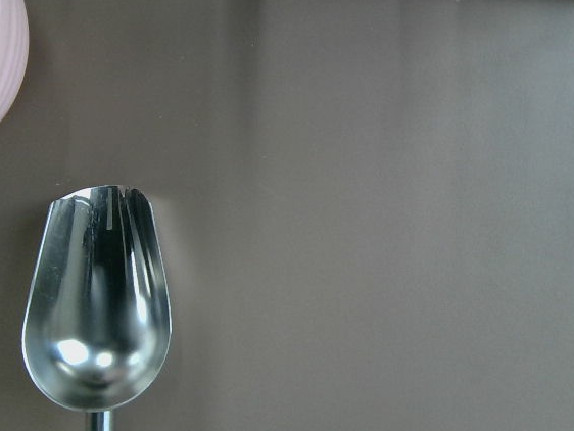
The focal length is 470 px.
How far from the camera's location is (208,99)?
0.338m

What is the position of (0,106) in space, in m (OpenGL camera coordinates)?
(-0.170, 0.065, -0.275)

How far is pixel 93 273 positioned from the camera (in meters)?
0.321

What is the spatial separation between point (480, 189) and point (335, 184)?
105mm

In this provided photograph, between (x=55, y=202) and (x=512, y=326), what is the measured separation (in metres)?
0.337

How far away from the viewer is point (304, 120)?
13.38 inches

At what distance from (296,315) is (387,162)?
0.129 m

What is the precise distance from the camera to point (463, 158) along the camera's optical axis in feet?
1.128

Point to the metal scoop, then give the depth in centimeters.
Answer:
(98, 310), 32.0 centimeters

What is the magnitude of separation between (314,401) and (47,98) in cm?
29.4

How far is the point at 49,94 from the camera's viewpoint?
335 mm

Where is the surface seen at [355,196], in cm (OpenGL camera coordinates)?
(5.0, 1.4, -34.4)

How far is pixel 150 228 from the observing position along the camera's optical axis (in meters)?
0.320

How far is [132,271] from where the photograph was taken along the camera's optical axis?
32.2cm

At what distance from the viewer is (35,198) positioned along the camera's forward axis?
339 mm
